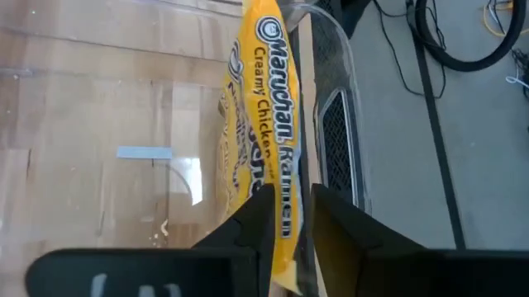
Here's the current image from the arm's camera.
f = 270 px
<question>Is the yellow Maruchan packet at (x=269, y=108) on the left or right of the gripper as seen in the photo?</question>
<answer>Left, that's it.</answer>
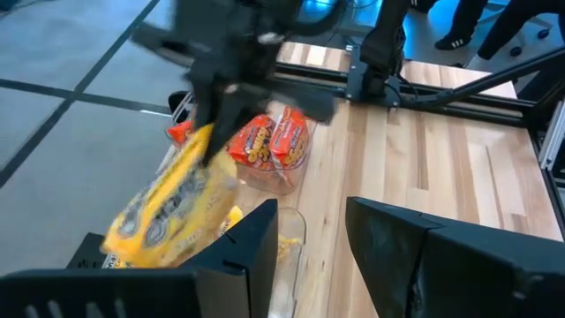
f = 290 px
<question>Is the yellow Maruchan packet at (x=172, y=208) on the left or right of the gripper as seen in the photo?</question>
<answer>Left, that's it.</answer>
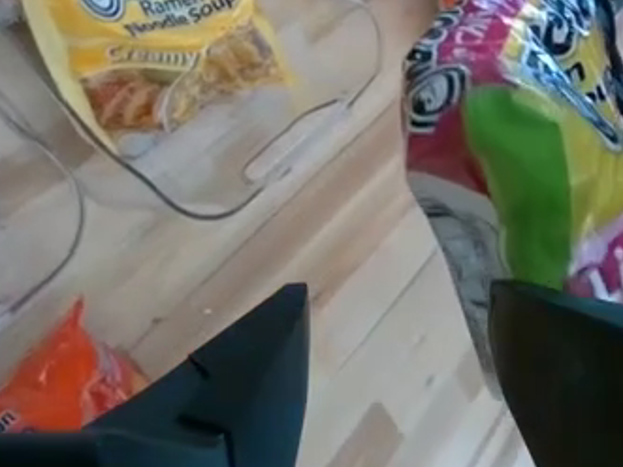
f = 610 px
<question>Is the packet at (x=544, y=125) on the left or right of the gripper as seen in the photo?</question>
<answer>Right, that's it.</answer>
